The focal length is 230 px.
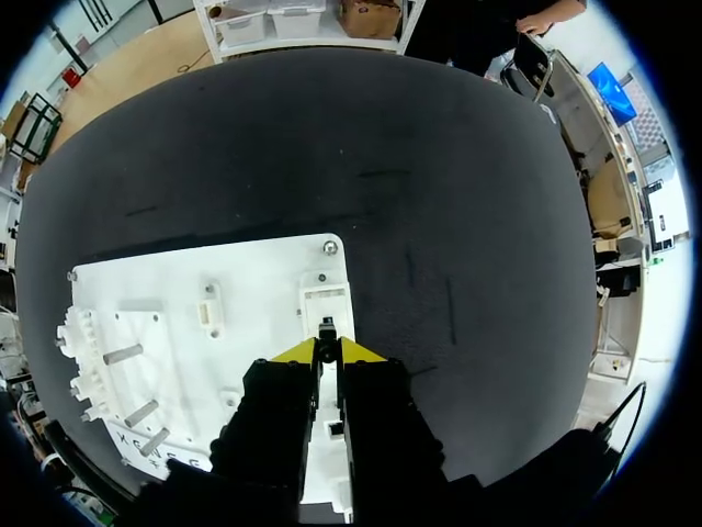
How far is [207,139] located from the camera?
0.160 m

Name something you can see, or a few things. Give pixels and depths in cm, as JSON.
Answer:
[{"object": "small black connector", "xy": [326, 327], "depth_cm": 11.4}, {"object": "corner socket", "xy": [326, 299], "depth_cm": 12.9}]

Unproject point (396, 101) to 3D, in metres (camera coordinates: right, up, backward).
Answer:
(0.056, 0.150, -0.183)

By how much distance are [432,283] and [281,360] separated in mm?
128

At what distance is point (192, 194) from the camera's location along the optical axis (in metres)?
0.154

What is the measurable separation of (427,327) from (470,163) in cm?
15.7

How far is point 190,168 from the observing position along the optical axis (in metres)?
0.156

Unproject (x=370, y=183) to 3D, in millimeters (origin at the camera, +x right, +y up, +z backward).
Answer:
(24, 55, -169)

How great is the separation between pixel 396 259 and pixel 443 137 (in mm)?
130

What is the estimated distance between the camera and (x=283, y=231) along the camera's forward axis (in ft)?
0.520

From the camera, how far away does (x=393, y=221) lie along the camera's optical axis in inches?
6.60

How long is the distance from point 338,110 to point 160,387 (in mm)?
276

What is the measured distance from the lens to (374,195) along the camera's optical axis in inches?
6.63

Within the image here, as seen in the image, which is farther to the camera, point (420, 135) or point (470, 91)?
point (470, 91)

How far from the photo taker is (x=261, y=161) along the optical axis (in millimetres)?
162

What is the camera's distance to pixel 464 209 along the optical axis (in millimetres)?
177

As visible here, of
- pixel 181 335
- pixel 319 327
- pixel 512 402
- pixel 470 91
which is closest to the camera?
pixel 319 327

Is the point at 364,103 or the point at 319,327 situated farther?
the point at 364,103
